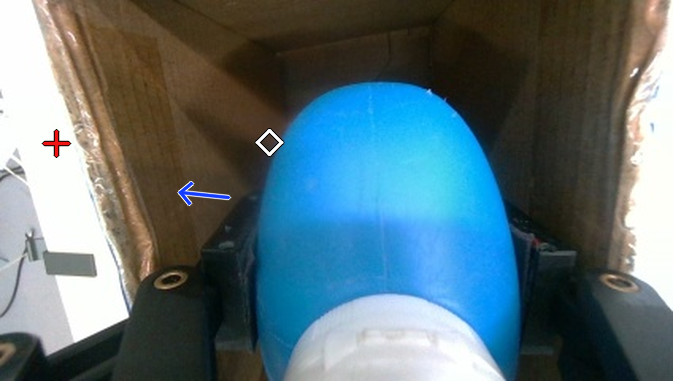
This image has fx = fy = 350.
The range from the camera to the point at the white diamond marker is 17.9 centimeters.
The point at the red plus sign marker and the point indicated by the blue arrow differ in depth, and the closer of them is the point indicated by the blue arrow.
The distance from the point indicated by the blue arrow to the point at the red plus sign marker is 24.7 centimeters.
